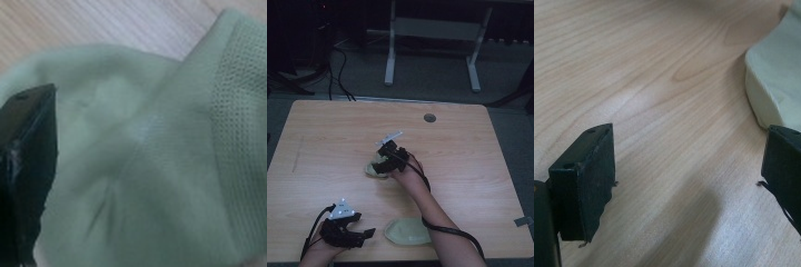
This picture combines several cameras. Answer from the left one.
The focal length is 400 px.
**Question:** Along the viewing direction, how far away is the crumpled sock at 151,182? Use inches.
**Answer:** Approximately 5in.

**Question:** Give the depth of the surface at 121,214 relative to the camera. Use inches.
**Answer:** Roughly 5in.

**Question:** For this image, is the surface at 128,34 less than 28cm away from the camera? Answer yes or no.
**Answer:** yes

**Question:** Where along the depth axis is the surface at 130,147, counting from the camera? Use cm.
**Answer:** 12cm from the camera.

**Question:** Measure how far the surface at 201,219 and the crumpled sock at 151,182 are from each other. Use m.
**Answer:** 0.02m

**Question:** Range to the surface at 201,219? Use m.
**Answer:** It's roughly 0.12m from the lens.

